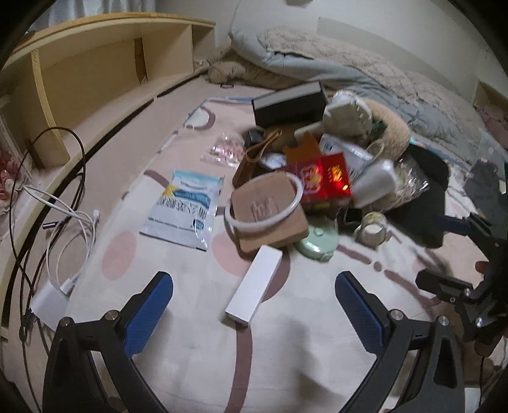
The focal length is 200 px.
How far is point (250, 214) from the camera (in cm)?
18.2
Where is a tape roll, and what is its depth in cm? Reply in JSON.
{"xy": [373, 227], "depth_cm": 18.3}
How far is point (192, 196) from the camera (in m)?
0.20
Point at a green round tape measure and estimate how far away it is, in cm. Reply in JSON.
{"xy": [317, 243], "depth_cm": 17.9}
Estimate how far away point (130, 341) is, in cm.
5.6
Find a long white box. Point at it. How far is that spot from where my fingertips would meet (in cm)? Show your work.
Where the fingertips would meet: pixel (251, 268), depth ≈ 13.1 cm
Long white box: pixel (254, 287), depth ≈ 13.4 cm
Ahead = object depth - fingertip depth = 13.4 - 13.1 = 0.3 cm
Right of the fingertips ≈ 0.2 cm
Down from the fingertips ≈ 1.5 cm
Distance = sqrt(ahead^2 + right^2 + down^2) = sqrt(0.3^2 + 0.2^2 + 1.5^2) = 1.5 cm
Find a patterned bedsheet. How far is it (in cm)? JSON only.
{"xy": [178, 334], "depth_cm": 11.7}
